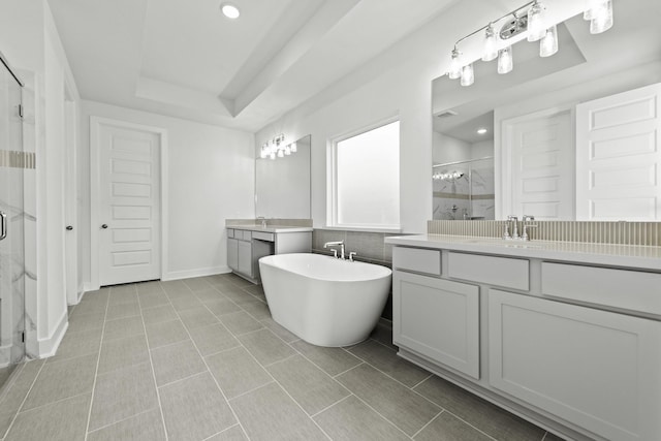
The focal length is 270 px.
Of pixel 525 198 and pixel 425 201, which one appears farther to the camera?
pixel 425 201

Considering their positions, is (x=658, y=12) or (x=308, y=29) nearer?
(x=658, y=12)

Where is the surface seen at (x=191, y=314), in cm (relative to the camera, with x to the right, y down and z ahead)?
(-138, 93, 270)

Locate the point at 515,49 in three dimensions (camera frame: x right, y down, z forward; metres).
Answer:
(1.17, -1.08, 1.71)

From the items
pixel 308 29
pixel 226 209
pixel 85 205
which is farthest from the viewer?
pixel 226 209

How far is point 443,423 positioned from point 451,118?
1934mm

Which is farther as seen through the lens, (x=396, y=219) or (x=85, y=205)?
(x=85, y=205)

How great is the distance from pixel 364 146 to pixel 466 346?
7.03 ft

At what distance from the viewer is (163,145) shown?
13.1ft

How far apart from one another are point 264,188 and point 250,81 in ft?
5.45

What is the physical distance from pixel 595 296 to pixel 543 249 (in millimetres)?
240

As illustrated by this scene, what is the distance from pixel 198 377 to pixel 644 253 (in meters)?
2.27

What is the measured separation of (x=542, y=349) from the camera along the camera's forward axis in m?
1.18

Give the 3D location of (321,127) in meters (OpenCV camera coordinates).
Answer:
(-0.11, -1.14, 3.34)

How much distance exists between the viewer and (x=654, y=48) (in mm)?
1289

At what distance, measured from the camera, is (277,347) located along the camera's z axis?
79.1 inches

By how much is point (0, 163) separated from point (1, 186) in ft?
0.44

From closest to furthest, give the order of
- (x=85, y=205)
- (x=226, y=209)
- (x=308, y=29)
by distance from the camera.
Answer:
1. (x=308, y=29)
2. (x=85, y=205)
3. (x=226, y=209)

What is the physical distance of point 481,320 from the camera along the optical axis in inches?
54.9

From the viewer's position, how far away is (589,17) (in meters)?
1.40

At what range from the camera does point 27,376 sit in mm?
1653

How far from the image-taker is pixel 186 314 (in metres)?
2.70

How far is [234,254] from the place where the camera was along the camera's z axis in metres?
4.24
